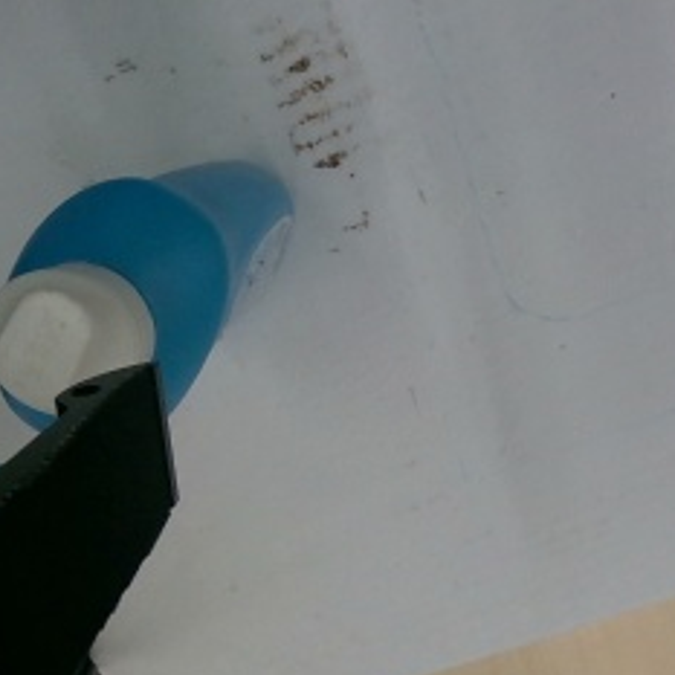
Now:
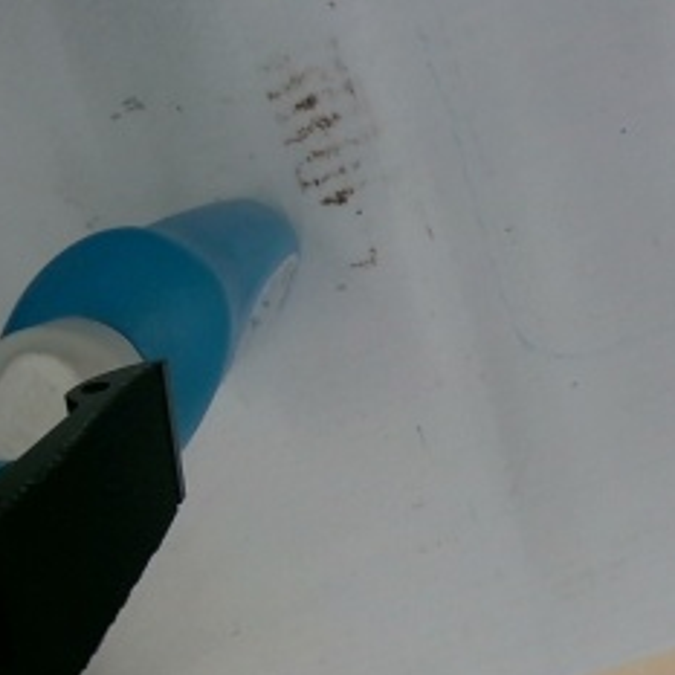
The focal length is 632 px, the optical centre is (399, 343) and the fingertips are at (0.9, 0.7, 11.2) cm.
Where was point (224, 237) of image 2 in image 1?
[221, 194]
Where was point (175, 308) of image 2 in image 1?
[177, 256]
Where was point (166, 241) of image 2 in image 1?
[168, 193]
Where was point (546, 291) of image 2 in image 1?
[535, 254]
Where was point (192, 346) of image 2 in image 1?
[193, 294]
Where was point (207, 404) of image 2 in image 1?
[204, 357]
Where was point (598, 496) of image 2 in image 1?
[586, 456]
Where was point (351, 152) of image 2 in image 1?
[344, 114]
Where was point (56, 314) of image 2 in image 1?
[63, 258]
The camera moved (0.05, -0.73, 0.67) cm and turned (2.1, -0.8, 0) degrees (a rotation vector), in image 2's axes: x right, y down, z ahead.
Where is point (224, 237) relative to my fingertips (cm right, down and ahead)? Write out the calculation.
Match in image 1: (221, 194)
Lens distortion: small
Without the rotation = (221, 194) rotated by (-2.1, 0.8, 0) degrees = (232, 219)
Disparity in y = 219 - 237 = -18 px
Pixels from centre = 219 - 343 = -124 px
Depth = (focal length * move down - pixels from centre * move ahead) / disparity = (632 * (-0.73) - (-124) * 0.67) / (-18) = (-461.36 - (-83.08)) / (-18) = -378.28 / (-18) = 21.0 cm
Right of the camera = (x - centre x) * depth / focal length = (224 - 399) * 21.0 / 632 = -5.8 cm
Down from the camera = (y - centre y) * depth / focal length = (237 - 343) * 21.0 / 632 = -3.5 cm
From the fingertips = (right, down, depth) - fingertips = (-5.8, -3.5, 21.0) - (0.9, 0.7, 11.2) = (-6.7, -4.2, 9.8) cm
Would closing now pinch that exact spot? no
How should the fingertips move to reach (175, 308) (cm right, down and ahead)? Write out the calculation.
Match in image 1: (177, 256)
Lens distortion: small
Without the rotation = (177, 256) rotated by (-2.1, 0.8, 0) degrees = (188, 280)
Disparity in y = 280 - 308 = -28 px
Pixels from centre = 280 - 343 = -63 px
Depth = (focal length * move down - pixels from centre * move ahead) / disparity = (632 * (-0.73) - (-63) * 0.67) / (-28) = (-461.36 - (-42.21)) / (-28) = -419.15 / (-28) = 15.0 cm
Right of the camera = (x - centre x) * depth / focal length = (175 - 399) * 15.0 / 632 = -5.3 cm
Down from the camera = (y - centre y) * depth / focal length = (308 - 343) * 15.0 / 632 = -0.8 cm
From the fingertips = (right, down, depth) - fingertips = (-5.3, -0.8, 15.0) - (0.9, 0.7, 11.2) = (-6.2, -1.5, 3.8) cm
Would closing now pinch that exact spot? no
